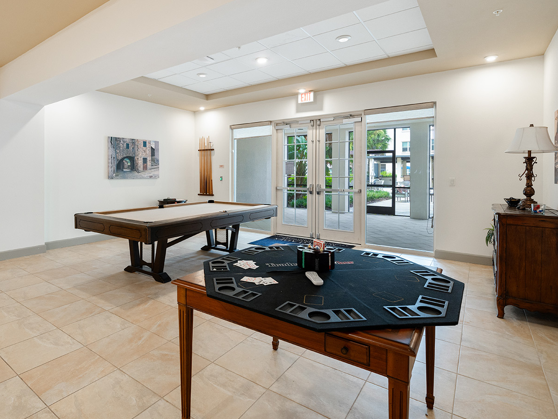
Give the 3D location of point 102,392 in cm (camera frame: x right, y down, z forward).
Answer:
(-99, 103, 181)

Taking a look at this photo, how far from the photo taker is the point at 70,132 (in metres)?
5.47

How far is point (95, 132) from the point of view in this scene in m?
5.77

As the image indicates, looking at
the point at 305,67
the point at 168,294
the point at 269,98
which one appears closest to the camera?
the point at 168,294

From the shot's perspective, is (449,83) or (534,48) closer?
(534,48)

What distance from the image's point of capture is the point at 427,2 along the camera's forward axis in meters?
2.79

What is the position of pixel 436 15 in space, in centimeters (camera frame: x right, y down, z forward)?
(153, -187, 301)

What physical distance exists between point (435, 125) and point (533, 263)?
2661 millimetres

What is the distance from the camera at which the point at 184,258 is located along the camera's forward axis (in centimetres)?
475

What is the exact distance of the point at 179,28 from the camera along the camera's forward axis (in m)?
2.53

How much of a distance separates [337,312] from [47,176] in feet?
19.0

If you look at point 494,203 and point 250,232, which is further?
point 250,232

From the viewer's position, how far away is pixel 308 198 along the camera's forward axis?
6004mm

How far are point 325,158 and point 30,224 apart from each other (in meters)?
4.91

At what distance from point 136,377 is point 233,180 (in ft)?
17.7

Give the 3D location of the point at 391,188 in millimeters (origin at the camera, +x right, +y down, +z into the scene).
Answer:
(3369, -631, 9312)

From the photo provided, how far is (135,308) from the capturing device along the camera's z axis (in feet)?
9.69

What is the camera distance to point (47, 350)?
2261 millimetres

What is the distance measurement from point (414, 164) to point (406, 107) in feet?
11.2

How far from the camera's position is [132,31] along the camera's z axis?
2784 millimetres

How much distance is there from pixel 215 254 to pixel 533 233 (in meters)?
3.97

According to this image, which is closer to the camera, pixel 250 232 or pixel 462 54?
pixel 462 54

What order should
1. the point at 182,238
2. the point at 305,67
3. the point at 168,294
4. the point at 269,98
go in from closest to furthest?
the point at 168,294
the point at 182,238
the point at 305,67
the point at 269,98
